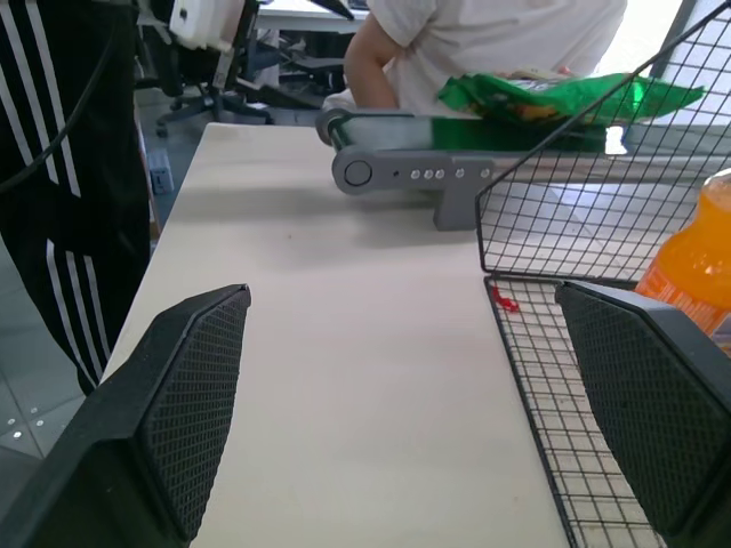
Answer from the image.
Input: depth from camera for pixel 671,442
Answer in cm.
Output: 7 cm or so.
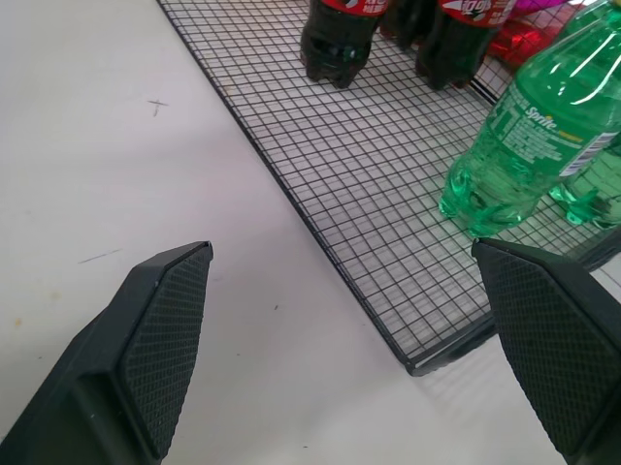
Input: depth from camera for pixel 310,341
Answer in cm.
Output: 20 cm or so.
